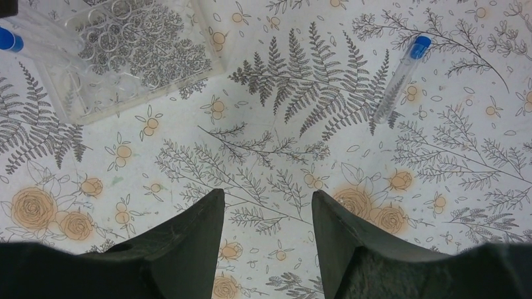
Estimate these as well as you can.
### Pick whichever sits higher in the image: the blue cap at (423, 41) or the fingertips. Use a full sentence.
The blue cap at (423, 41) is higher in the image.

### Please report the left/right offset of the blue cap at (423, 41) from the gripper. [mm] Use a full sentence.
Lining my fingers up with the blue cap at (423, 41) takes a sideways move of 135 mm to the right.

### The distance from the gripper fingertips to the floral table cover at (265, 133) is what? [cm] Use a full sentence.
Measured at the fingertips, my distance to the floral table cover at (265, 133) is 12 cm.

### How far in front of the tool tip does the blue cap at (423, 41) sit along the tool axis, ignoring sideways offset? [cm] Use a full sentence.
Moving straight along its axis, the tool tip reaches the level of the blue cap at (423, 41) after 16 cm.

